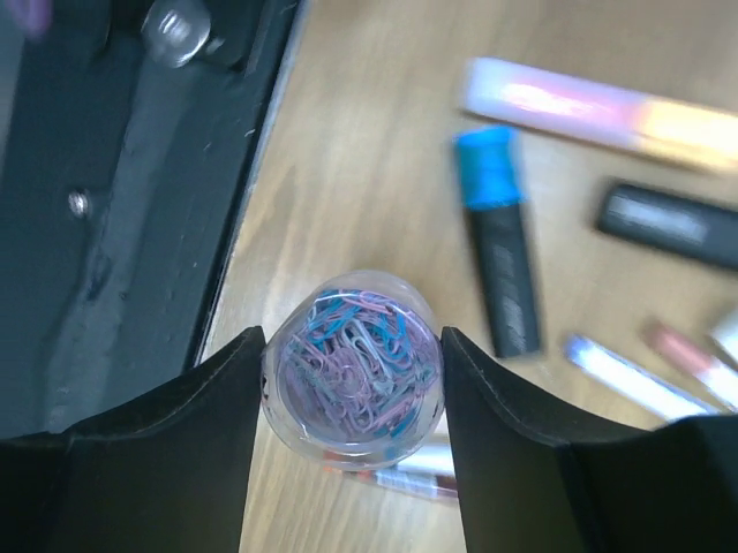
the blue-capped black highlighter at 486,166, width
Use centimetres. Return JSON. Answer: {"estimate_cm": 2.3}
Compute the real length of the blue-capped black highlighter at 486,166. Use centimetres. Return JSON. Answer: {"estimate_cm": 10.6}
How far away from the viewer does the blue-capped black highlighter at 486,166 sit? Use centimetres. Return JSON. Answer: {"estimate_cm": 20.1}
